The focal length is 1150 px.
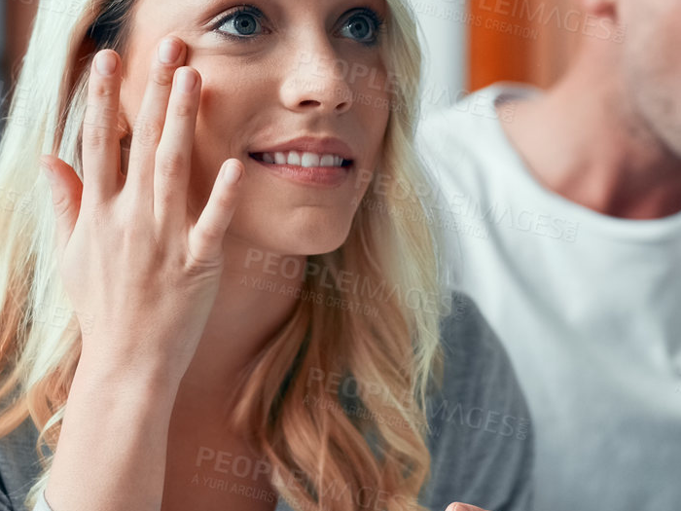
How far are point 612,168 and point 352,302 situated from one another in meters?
0.27

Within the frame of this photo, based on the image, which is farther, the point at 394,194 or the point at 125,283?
the point at 394,194

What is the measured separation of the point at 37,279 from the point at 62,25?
204 millimetres

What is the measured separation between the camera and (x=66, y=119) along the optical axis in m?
0.94

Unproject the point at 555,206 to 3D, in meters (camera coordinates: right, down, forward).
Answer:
(0.20, -0.04, 1.05)

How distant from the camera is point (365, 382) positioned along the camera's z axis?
1.00 m

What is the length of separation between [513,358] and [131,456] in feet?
1.33

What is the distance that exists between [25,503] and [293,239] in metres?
0.29

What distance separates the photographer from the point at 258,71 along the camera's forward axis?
892mm

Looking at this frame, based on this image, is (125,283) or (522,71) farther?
(522,71)

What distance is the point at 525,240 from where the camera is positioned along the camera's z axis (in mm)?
1055

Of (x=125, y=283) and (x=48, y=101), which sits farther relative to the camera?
(x=48, y=101)

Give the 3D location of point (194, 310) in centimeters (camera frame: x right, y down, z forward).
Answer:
(-10, 4, 79)

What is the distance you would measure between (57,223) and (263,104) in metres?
0.18

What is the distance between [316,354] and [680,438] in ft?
1.08

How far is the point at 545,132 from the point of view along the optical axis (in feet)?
3.53

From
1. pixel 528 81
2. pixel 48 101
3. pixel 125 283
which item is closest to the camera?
pixel 125 283

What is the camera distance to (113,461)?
766 millimetres

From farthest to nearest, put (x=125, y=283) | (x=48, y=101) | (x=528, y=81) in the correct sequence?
(x=528, y=81) > (x=48, y=101) > (x=125, y=283)

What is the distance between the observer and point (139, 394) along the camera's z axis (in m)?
0.78

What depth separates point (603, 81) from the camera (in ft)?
3.44

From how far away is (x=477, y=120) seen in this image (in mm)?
1095

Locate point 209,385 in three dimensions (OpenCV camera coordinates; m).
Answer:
(-0.11, 0.11, 1.00)
